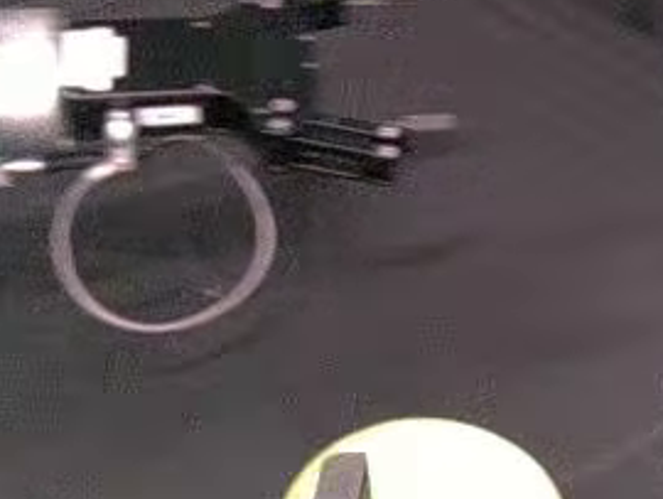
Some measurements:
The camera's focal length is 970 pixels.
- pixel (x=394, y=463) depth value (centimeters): 24
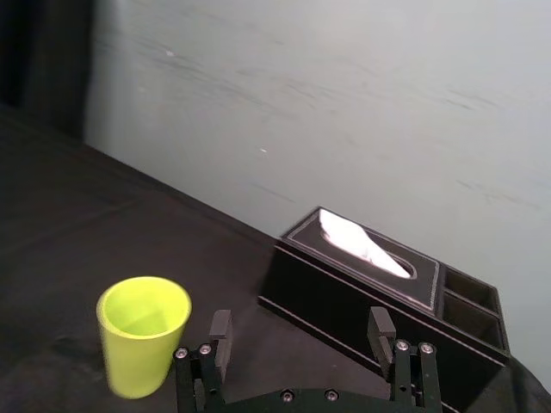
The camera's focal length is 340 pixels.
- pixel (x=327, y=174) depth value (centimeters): 75
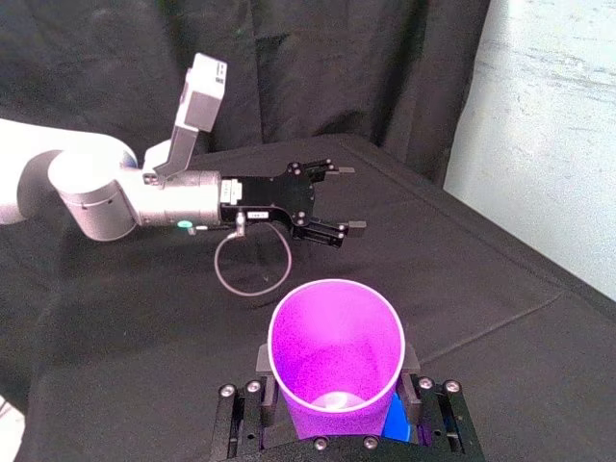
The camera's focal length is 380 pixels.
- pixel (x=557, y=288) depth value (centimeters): 46
